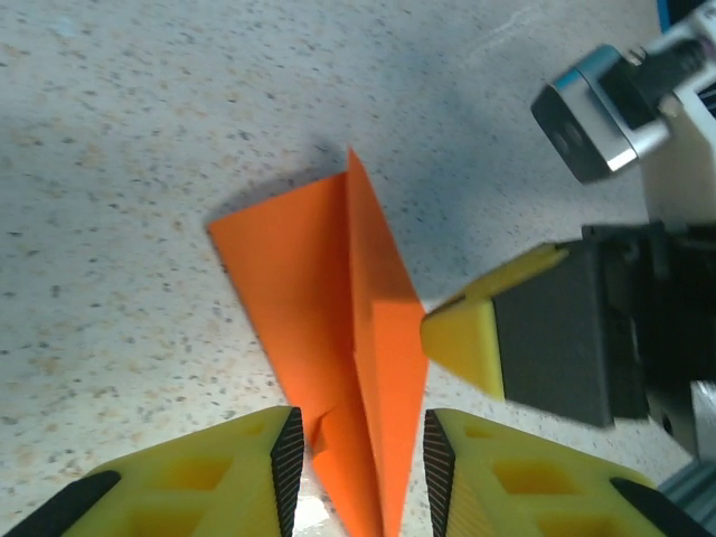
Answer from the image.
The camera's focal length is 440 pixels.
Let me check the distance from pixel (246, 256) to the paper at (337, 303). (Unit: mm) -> roughly 50mm
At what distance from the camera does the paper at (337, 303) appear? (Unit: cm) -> roughly 21.0cm
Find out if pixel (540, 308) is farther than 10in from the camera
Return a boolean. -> false
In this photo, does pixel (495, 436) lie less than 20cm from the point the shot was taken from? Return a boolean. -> true
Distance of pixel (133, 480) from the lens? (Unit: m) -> roughly 0.061m
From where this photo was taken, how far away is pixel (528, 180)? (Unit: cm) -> roughly 32.7cm
